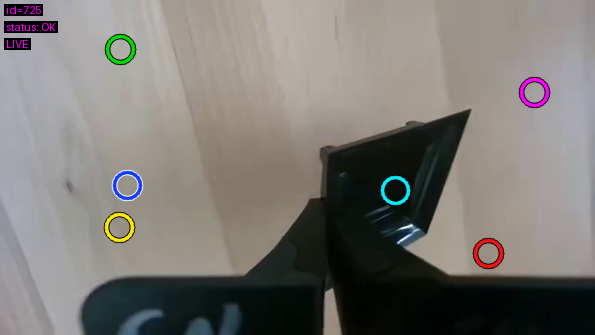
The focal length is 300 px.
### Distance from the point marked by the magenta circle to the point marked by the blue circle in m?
0.221 m

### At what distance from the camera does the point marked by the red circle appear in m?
0.172 m

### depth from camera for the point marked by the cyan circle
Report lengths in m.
0.113 m

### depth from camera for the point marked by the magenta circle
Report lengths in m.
0.168 m

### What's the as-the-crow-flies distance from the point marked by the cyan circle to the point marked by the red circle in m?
0.103 m

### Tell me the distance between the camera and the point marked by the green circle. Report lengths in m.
0.142 m

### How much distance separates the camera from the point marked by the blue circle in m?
0.146 m

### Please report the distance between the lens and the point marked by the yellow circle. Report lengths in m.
0.147 m

